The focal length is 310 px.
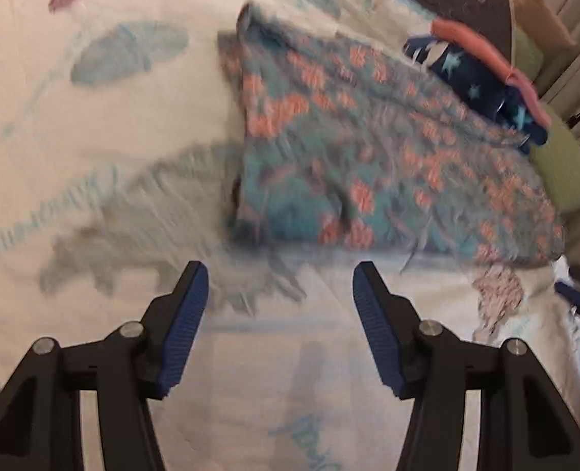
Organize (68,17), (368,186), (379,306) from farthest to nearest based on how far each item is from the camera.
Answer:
(68,17)
(368,186)
(379,306)

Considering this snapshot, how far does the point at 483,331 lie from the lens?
181mm

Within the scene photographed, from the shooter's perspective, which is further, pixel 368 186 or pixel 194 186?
pixel 368 186

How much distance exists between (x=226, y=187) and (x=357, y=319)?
0.309 feet

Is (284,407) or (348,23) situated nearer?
(284,407)

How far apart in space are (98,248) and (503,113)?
0.573 metres

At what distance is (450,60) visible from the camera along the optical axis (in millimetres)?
454

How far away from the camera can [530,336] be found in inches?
7.95

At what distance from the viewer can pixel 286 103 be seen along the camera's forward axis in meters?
0.184

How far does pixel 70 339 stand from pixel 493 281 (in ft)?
0.889

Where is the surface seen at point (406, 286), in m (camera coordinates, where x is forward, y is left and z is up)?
(0.173, -0.067, -0.031)

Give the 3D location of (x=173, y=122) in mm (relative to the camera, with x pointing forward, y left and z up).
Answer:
(171, 71, 67)

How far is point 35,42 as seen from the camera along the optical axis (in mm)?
206

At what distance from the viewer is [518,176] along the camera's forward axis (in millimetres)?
329

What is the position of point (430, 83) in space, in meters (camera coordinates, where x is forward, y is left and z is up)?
(0.327, -0.177, 0.182)

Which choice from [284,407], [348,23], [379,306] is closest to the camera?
[379,306]

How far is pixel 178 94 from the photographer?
0.185 m

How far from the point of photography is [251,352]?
0.408ft

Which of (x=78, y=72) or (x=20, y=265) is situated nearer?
(x=20, y=265)

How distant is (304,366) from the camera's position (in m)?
0.127

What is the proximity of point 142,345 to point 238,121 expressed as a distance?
153 mm

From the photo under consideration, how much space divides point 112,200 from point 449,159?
0.275 metres

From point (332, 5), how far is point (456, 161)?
50.9 cm
